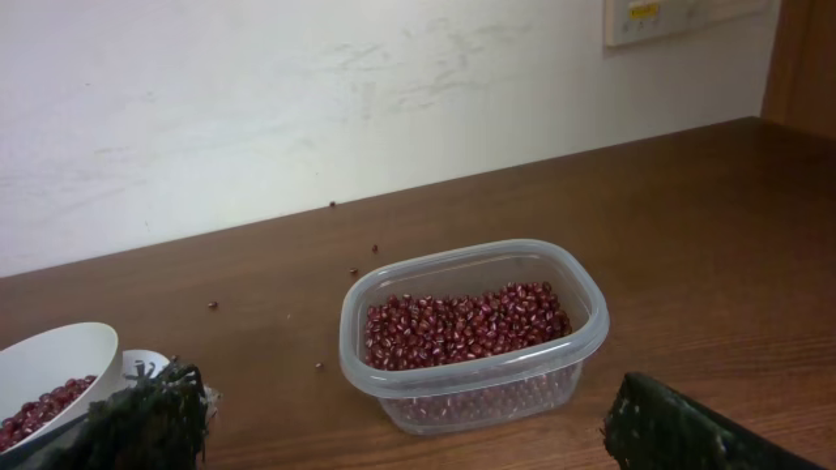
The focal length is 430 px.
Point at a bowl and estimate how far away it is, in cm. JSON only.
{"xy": [483, 392], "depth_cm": 24.4}
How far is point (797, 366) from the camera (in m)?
0.268
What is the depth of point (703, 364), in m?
0.280
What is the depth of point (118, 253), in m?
0.624
